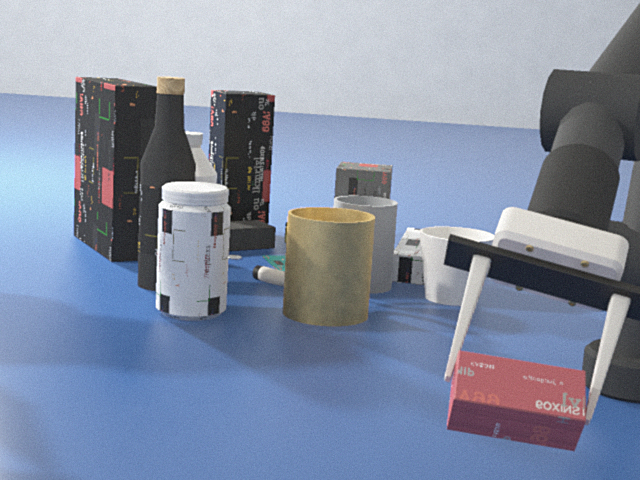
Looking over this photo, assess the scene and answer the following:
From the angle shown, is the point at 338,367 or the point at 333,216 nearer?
the point at 338,367

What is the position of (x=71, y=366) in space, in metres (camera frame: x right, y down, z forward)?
(-0.209, 0.106, 0.866)

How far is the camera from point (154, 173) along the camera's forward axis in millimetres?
1104

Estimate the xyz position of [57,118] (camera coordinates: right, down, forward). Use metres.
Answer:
(-0.773, -0.358, 3.035)

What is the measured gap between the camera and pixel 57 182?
1840 mm

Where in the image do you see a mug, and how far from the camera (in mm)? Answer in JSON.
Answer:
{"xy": [328, 266], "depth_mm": 1021}

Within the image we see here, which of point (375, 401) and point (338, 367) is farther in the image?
point (338, 367)

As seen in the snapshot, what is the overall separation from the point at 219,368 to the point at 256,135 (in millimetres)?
576

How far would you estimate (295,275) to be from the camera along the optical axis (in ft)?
3.405

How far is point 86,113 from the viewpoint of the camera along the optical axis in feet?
4.312

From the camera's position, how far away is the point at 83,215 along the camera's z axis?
4.413 feet

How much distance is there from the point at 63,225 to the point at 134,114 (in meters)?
0.300

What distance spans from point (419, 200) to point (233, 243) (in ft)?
2.029

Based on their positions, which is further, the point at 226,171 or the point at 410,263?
the point at 226,171

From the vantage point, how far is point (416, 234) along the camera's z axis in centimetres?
136.6

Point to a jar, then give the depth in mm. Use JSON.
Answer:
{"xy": [193, 250], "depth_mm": 1003}

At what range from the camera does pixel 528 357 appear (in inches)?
38.20

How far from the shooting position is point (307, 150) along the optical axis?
2.598m

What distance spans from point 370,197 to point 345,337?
270mm
